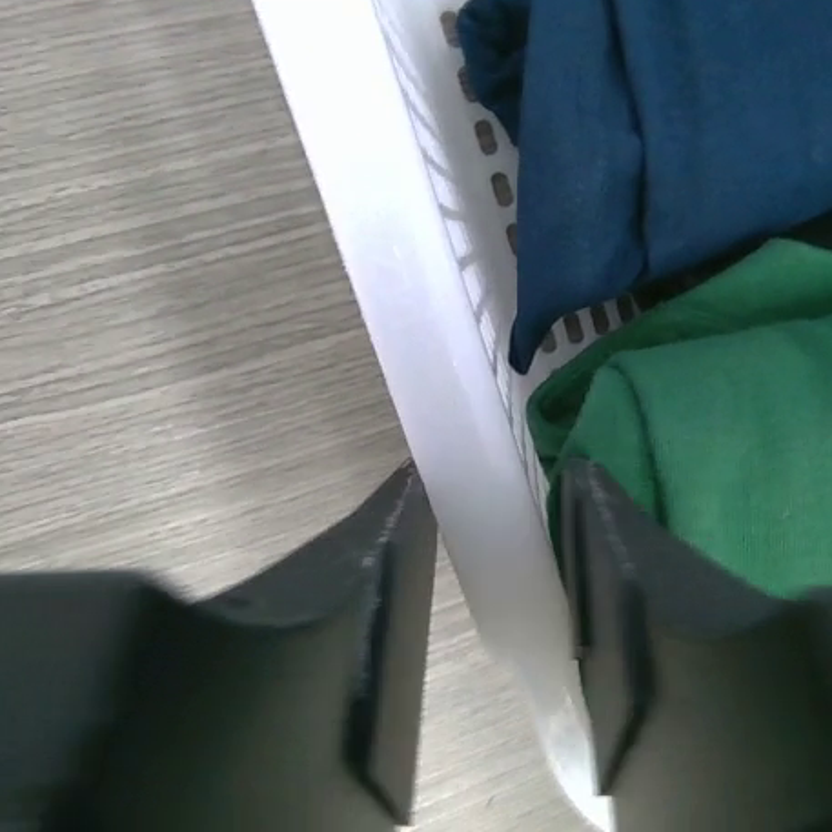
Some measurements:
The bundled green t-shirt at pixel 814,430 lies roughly 6.3 centimetres from the fingertips.
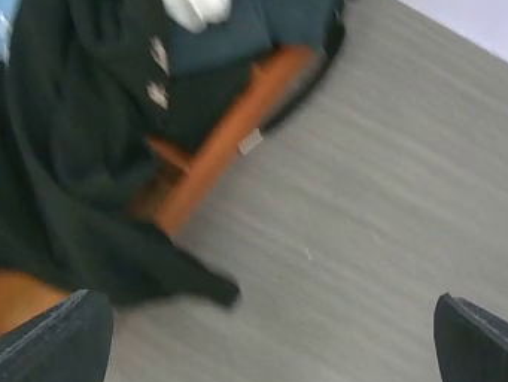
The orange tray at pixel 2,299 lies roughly 28.4 centimetres from the fingertips.
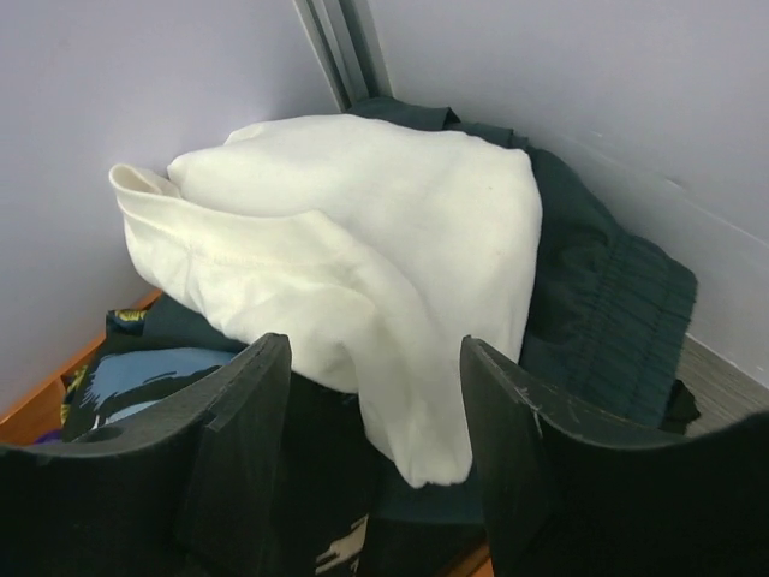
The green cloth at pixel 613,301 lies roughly 11.0 centimetres from the fingertips.
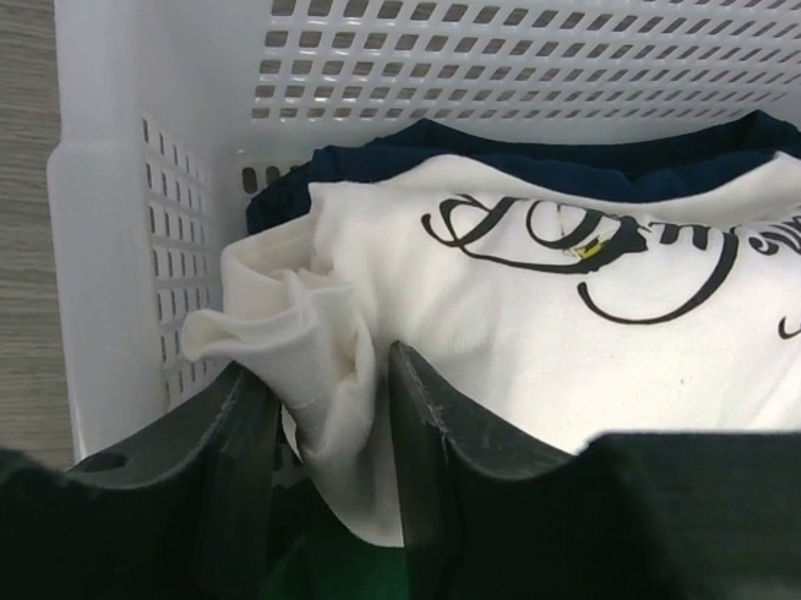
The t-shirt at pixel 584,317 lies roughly 6.4 centimetres from the fingertips.
